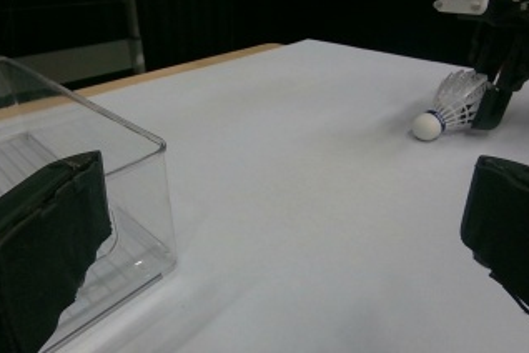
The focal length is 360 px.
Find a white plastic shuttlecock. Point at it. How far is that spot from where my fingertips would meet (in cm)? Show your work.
Where the fingertips would meet: at (284, 174), depth ≈ 11.2 cm
White plastic shuttlecock: at (464, 84), depth ≈ 35.0 cm
Ahead = object depth − fingertip depth = 35.0 − 11.2 = 23.8 cm
Right of the fingertips ≈ 20.0 cm
Down from the fingertips ≈ -7.4 cm
Straight-line distance = √(ahead² + right² + down²) = √(23.8² + 20.0² + (-7.4)²) = 32.0 cm
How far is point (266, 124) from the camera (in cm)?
38.6
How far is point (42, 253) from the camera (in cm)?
6.5
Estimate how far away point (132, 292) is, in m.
0.194
